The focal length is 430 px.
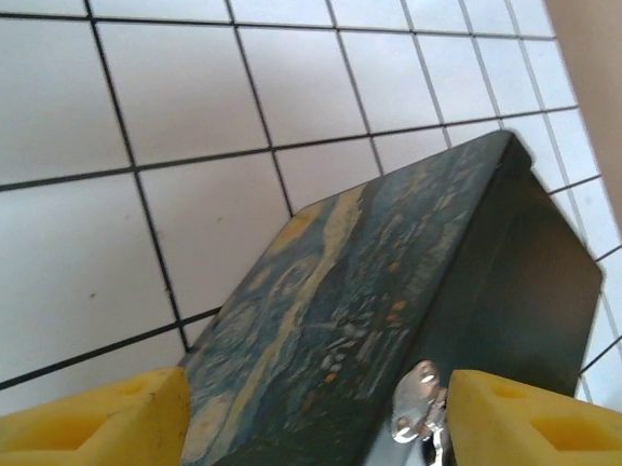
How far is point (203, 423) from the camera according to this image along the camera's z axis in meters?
0.17

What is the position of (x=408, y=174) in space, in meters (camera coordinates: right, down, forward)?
(0.048, -0.029, 0.212)

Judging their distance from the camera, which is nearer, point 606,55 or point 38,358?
point 38,358

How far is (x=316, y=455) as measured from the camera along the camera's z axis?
4.45 inches

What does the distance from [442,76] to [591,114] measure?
1.083 feet

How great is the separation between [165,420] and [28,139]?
22.3 centimetres

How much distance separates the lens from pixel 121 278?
0.25 meters

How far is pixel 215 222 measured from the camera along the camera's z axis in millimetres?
286

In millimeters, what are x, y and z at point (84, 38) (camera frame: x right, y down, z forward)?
(-141, -121, 264)

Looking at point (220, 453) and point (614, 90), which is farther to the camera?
point (614, 90)

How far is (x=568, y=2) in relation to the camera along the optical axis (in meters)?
0.62

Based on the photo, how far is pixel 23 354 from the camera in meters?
0.22

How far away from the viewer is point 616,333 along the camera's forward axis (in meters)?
0.53

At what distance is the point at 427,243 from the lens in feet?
0.50

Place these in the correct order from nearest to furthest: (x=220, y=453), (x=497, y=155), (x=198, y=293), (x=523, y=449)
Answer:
1. (x=523, y=449)
2. (x=220, y=453)
3. (x=497, y=155)
4. (x=198, y=293)

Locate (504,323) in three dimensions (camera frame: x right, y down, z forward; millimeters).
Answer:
(67, 31, 147)

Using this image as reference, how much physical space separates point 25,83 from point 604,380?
24.46 inches

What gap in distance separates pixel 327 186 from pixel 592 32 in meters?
0.53

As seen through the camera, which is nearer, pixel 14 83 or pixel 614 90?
pixel 14 83

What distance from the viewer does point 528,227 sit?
0.17 m

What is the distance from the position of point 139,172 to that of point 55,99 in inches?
2.42

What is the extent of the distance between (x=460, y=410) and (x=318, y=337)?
0.246 ft

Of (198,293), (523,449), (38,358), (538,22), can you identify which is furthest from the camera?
(538,22)
